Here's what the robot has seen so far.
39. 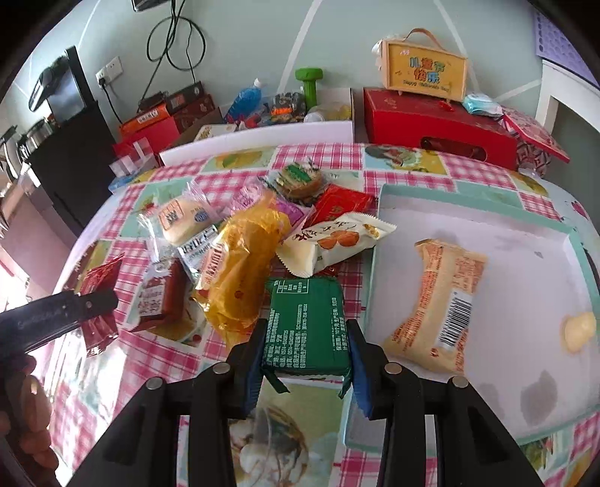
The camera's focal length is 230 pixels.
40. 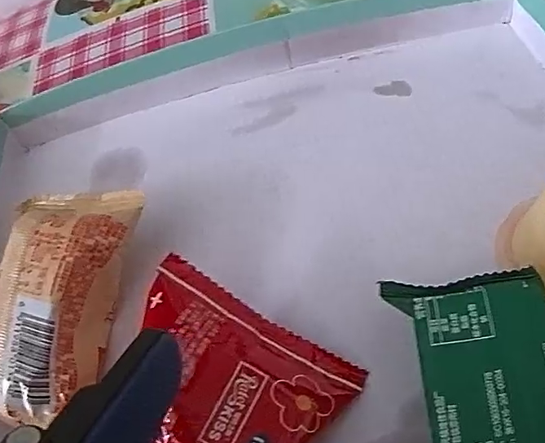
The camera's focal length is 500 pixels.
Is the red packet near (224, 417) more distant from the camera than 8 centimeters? Yes.
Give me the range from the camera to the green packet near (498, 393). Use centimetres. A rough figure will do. 12
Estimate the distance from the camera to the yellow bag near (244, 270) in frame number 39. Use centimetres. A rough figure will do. 15
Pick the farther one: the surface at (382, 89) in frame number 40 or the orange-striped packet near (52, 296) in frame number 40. surface at (382, 89) in frame number 40
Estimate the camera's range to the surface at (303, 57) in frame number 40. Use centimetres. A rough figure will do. 24
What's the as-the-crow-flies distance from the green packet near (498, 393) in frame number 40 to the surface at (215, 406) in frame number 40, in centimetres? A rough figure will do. 8
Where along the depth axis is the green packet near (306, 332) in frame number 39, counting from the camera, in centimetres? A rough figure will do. 11
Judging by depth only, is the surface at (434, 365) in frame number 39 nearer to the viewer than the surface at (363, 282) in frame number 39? Yes.
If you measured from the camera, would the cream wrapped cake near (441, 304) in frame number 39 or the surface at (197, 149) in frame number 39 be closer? cream wrapped cake near (441, 304) in frame number 39
